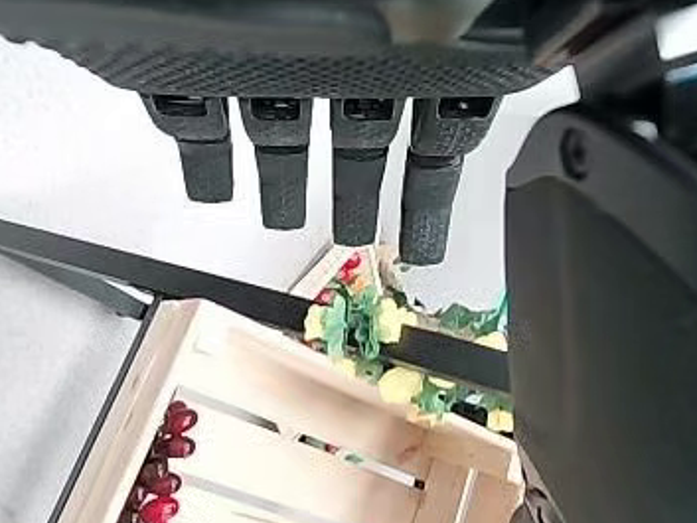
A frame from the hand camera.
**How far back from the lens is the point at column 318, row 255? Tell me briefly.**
151.3 centimeters, roughly.

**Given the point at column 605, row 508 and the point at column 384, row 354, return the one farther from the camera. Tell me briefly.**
The point at column 384, row 354 sits farther back.

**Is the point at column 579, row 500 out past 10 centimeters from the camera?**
no

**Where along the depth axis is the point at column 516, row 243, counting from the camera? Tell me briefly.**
I'd estimate 8.0 centimeters.

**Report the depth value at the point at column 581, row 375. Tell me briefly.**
I'd estimate 7.3 centimeters.

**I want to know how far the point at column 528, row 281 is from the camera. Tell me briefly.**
Maybe 8.0 centimeters.

